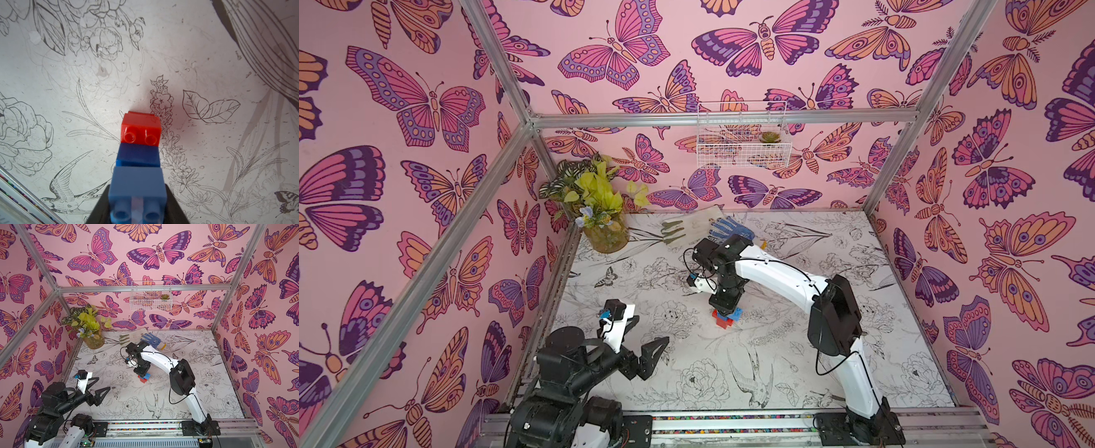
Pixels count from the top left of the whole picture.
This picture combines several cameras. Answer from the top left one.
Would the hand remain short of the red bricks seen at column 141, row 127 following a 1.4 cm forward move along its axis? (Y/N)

Y.

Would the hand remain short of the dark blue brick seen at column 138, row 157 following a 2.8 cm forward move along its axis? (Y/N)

N.

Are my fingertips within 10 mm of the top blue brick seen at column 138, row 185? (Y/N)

N.

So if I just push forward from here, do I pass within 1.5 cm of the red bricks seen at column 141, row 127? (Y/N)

N.

